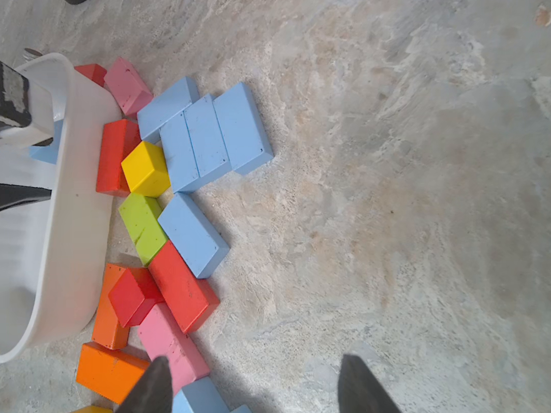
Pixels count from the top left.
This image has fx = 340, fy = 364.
1. In the real world, how wide is the blue block at 200,244? Round it. Reply in plain English.
Roughly 3 centimetres.
2. In this picture, how far from the camera is the blue block at 200,244? Round it. Reply in plain English.
Approximately 26 centimetres.
3. The blue brick at 247,143 — how long is it? Round it. Reply in plain English.
Around 6 centimetres long.
4. Longest side of the blue block at 200,244 — how long? Round it. Reply in plain English.
I'd put the blue block at 200,244 at 6 centimetres.
